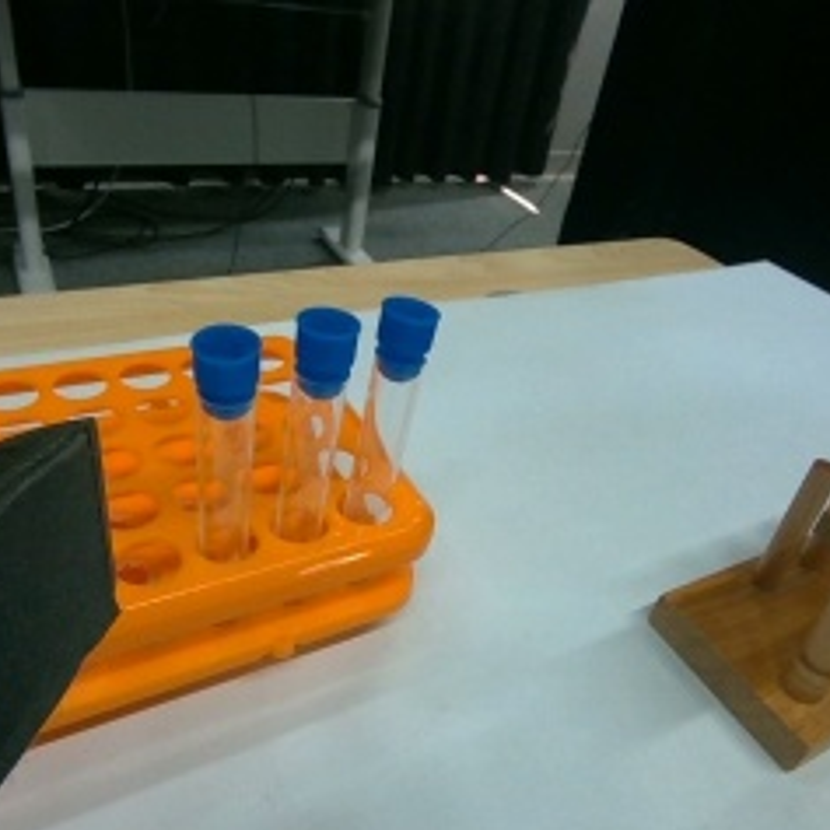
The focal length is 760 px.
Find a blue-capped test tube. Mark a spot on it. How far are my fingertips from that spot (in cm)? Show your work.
Where the fingertips would meet: pixel (479, 465), depth ≈ 11.2 cm
Blue-capped test tube: pixel (225, 341), depth ≈ 17.9 cm
Ahead = object depth - fingertip depth = 17.9 - 11.2 = 6.7 cm
Right of the fingertips ≈ -5.3 cm
Down from the fingertips ≈ -2.5 cm
Straight-line distance = sqrt(ahead^2 + right^2 + down^2) = sqrt(6.7^2 + (-5.3)^2 + (-2.5)^2) = 8.9 cm
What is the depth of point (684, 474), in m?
0.368
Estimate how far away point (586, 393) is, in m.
0.413
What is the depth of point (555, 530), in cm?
31.9
